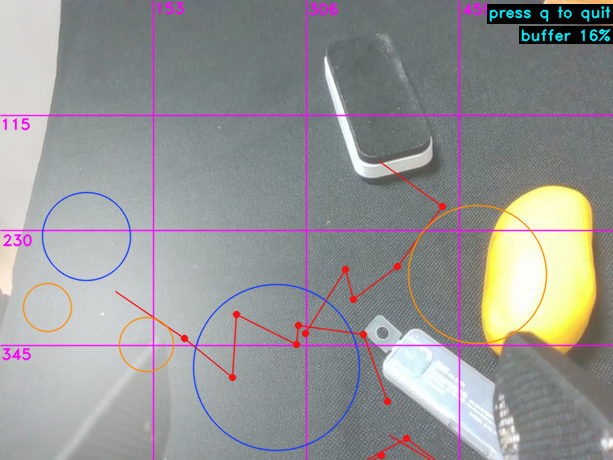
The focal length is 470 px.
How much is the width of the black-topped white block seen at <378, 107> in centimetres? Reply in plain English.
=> In reality, the black-topped white block seen at <378, 107> is 6.6 centimetres wide.
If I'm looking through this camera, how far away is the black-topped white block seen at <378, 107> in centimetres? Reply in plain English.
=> The black-topped white block seen at <378, 107> sits 38.7 centimetres from the camera.
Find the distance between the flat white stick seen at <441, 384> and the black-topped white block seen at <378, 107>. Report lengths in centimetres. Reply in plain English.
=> A string stretched from the flat white stick seen at <441, 384> to the black-topped white block seen at <378, 107> would measure 21.5 centimetres.
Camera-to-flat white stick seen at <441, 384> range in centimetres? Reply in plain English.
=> The flat white stick seen at <441, 384> lies at roughly 28.9 centimetres from the camera.
